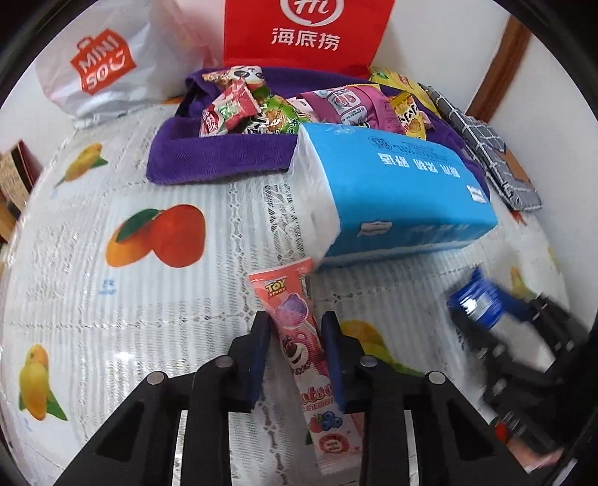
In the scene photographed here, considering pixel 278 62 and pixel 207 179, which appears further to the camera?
pixel 278 62

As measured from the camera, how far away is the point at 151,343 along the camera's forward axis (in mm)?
110

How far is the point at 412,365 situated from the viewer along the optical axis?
0.413ft

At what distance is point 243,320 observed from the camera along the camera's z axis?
12.7 cm

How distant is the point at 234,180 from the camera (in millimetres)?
173

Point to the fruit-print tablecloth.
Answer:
[111,318]

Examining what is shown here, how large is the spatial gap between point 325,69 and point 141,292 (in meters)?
0.364

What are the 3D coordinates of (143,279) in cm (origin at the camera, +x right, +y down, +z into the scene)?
(-9.9, 1.3, 12.7)

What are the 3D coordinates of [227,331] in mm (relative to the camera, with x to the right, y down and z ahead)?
(-39, 41, 123)

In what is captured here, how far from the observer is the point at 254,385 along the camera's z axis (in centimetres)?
7.0

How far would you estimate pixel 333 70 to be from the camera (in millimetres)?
258

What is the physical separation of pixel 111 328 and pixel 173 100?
30.1 centimetres

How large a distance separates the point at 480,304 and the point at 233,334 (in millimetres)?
172

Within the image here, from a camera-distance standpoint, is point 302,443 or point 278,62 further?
point 278,62

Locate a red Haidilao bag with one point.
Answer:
(307, 33)

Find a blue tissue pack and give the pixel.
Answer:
(395, 194)

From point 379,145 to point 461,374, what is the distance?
0.171m

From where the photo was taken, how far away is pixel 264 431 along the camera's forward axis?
95 mm

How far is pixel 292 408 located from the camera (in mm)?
105

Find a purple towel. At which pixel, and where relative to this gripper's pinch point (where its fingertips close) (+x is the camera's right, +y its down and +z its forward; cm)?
[209, 157], offset (-6.1, -10.8, 1.5)

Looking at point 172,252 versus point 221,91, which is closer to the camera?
point 172,252

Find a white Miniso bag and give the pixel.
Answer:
[108, 63]
